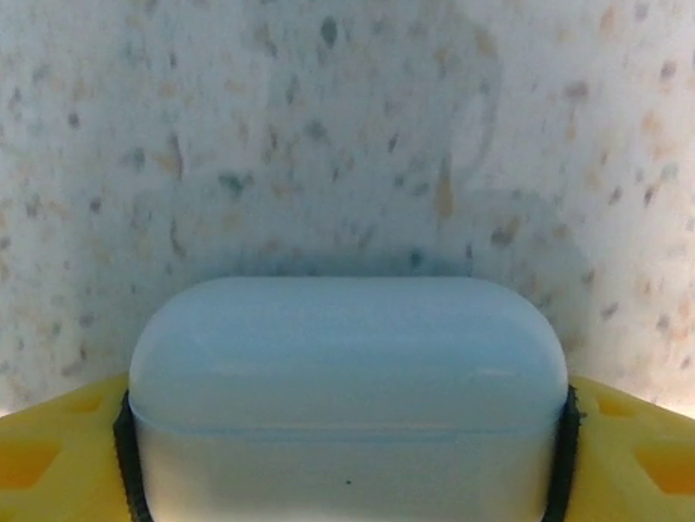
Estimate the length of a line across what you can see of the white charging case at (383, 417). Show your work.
Real span ~ 5.3 cm
Edge pixels: (136, 417), (557, 417)
Span in the image = 557 - 136 = 421 px
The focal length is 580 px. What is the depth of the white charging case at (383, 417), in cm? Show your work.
Depth = focal length * real span / span in the image = 580 * 5.3 / 421 = 7.3 cm
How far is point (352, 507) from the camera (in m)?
0.074
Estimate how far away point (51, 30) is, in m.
0.080
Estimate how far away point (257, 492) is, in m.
0.073
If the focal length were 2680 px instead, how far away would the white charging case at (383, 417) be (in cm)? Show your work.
Depth = focal length * real span / span in the image = 2680 * 5.3 / 421 = 33.7 cm
